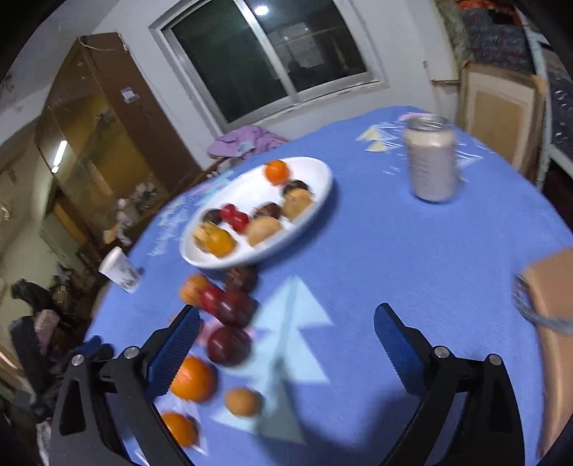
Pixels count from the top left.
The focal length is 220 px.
Depth of the surface at <277, 315> from the viewer?
1) 9.5 centimeters 2) 20.8 centimeters 3) 4.3 centimeters
2)
Looking at this photo, what's the depth of the surface at <297, 129>?
1) 302.7 centimeters 2) 126.1 centimeters 3) 468.9 centimeters 4) 195.4 centimeters
2)
how far is it the surface at <264, 122> to the surface at <312, 129>
1) 30.9 centimeters 2) 14.3 centimeters 3) 21.1 centimeters
1)
Depth of the surface at <372, 257> from the viewer?
1) 10.2 centimeters 2) 20.7 centimeters 3) 5.1 centimeters 4) 41.8 centimeters
2)
What distance separates the surface at <119, 136> from the camera?
1) 139.2 centimeters 2) 57.5 centimeters 3) 89.5 centimeters
3)
How far away from the viewer does the surface at <312, 129> sit?
1) 124.3 centimeters 2) 192.5 centimeters 3) 80.3 centimeters 4) 51.9 centimeters
1)
Would you say the surface at <264, 122> lies more than 92 centimeters from where the camera is?
1) Yes 2) No
1)
Please tell me the depth of the surface at <169, 351> as seen from the camera.
1) 1.6 centimeters 2) 7.2 centimeters 3) 3.4 centimeters
2)
